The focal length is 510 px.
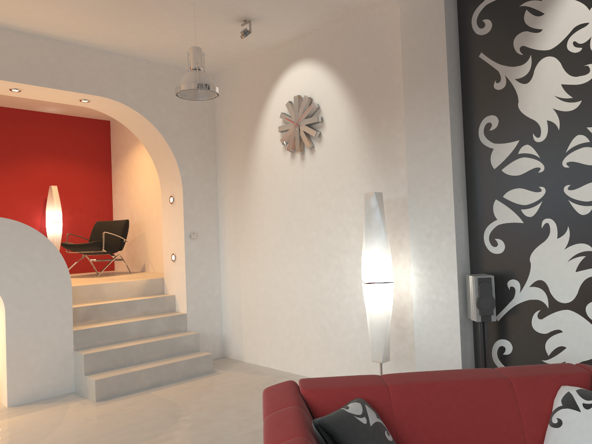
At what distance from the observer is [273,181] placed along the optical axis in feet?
18.5

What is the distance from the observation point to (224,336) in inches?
248

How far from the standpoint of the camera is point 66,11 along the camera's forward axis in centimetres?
451

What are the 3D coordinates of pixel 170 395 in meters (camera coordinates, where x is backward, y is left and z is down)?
(-4.83, 1.19, 1.63)

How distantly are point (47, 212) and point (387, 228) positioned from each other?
5453 mm

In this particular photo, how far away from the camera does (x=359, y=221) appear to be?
15.6 ft

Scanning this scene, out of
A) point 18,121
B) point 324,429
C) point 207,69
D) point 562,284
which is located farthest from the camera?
point 18,121

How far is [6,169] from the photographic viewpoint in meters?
7.45

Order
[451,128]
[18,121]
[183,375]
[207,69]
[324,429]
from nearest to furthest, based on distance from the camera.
[324,429]
[451,128]
[183,375]
[207,69]
[18,121]

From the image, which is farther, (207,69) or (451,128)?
(207,69)

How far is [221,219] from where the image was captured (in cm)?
633

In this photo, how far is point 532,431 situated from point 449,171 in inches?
80.1

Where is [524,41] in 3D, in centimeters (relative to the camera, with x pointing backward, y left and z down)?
(-366, -163, -129)

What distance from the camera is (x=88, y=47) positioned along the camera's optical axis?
210 inches

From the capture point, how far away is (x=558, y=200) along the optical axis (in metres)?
3.51

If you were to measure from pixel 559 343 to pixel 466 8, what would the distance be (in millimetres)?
2570

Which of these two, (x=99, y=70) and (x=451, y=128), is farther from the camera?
(x=99, y=70)

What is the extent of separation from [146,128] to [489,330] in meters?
4.25

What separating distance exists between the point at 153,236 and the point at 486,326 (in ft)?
17.1

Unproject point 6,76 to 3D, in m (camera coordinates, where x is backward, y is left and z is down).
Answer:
(-4.78, 2.70, -1.36)

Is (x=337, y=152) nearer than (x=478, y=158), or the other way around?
(x=478, y=158)

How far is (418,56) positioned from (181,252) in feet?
11.4

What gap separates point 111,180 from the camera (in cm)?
855
